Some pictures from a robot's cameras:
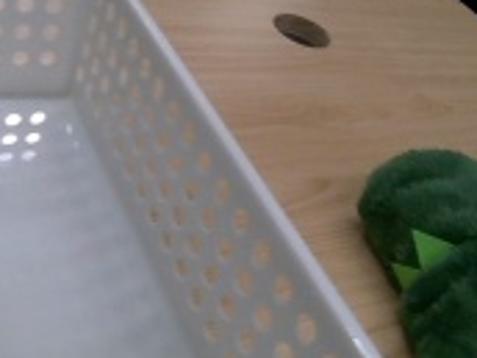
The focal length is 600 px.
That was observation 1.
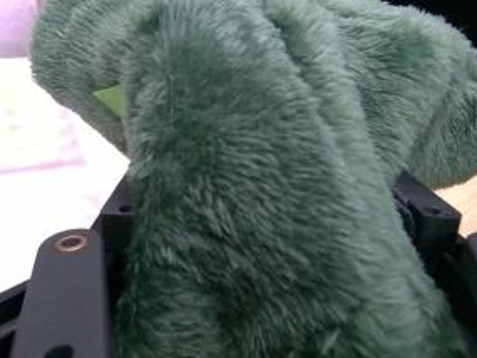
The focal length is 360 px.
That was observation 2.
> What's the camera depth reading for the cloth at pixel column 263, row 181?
6.8 centimeters
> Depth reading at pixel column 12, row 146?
25.3 centimeters
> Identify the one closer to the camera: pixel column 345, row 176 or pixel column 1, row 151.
pixel column 345, row 176
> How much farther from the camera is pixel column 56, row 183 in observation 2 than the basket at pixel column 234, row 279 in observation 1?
5.0 centimeters
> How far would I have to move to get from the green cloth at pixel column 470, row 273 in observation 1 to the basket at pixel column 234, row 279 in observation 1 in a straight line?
12.5 centimeters
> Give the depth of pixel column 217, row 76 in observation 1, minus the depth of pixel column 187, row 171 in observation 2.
33.6 centimeters
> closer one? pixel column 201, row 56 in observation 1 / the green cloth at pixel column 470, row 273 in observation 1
the green cloth at pixel column 470, row 273 in observation 1
